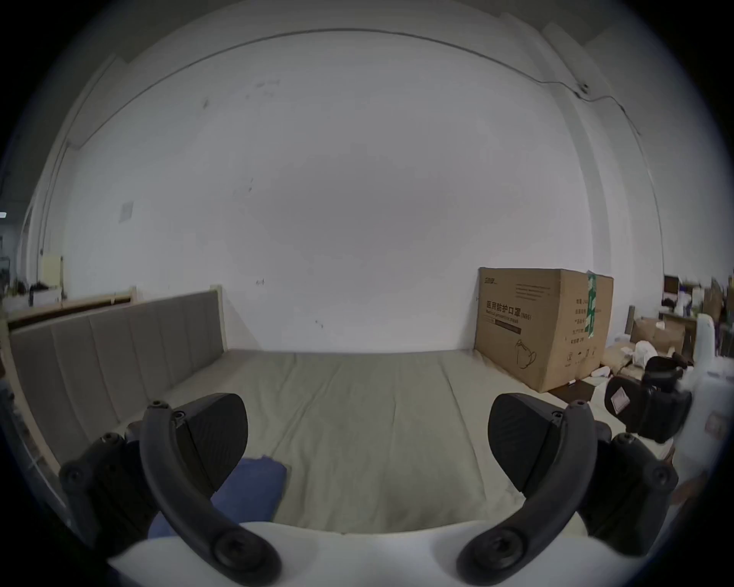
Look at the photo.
Give me the difference in range between the spot at pixel (463, 248) and the spot at pixel (473, 413), the first being farther. A rough figure will do.
58 cm.
Calculate the distance from the spot at pixel (264, 117) to the spot at pixel (188, 313). A rough figure will do.
127 cm.
In this picture, how far from the camera is the spot at pixel (264, 117)? A rough figure will do.
100 cm.
